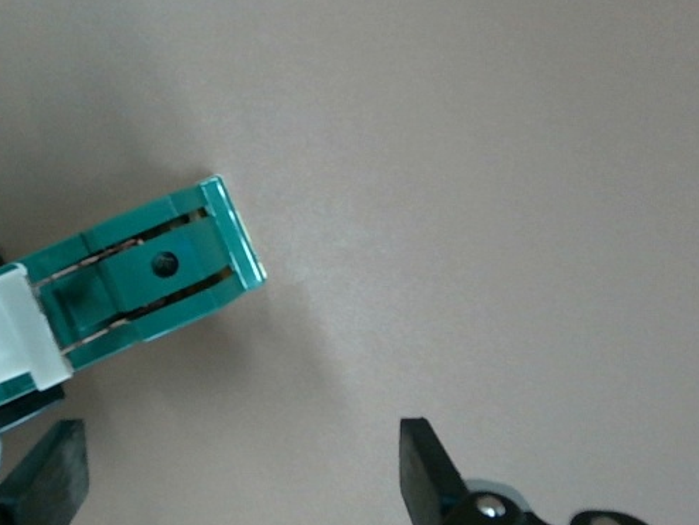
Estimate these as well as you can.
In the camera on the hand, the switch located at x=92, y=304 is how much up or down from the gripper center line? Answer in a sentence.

In gripper coordinates, the vertical delta from the gripper's pointing axis to the switch located at x=92, y=304 is 35 mm up.

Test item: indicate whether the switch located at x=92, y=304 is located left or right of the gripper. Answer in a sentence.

To line up with the switch located at x=92, y=304, the gripper must shift left.

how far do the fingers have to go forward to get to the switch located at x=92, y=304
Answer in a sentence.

The approach depth from the fingertips to the switch located at x=92, y=304 is about 28 mm.

